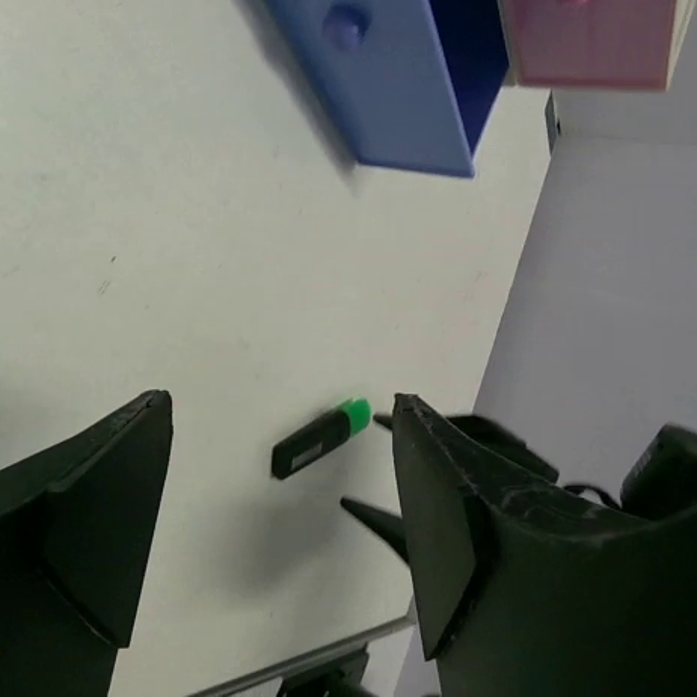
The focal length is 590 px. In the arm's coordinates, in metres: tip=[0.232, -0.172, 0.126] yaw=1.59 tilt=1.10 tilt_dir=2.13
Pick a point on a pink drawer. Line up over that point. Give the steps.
Pink drawer: pixel (581, 29)
Spot straight below the gripper: (5, 322)
Gap right in the picture ≈ 0.242 m
Gap up in the picture ≈ 0.101 m
Picture right, in the arm's axes = (cos(yaw), sin(yaw)) = (cos(1.59), sin(1.59)) = (-0.019, 1.000)
Picture up, in the arm's axes = (-sin(yaw), cos(yaw)) = (-1.000, -0.019)
Move = gap right × picture right + gap up × picture up = 0.242 × (-0.019, 1.000) + 0.101 × (-1.000, -0.019) = (-0.106, 0.240) m
New position = tip + move = (0.232, -0.172) + (-0.106, 0.240) = (0.126, 0.068) m
Length of the move = √((-0.106)² + 0.240²) = 0.262 m
Lined up before moving (within 0.02 m)? 0.262 ≥ 0.02, so no
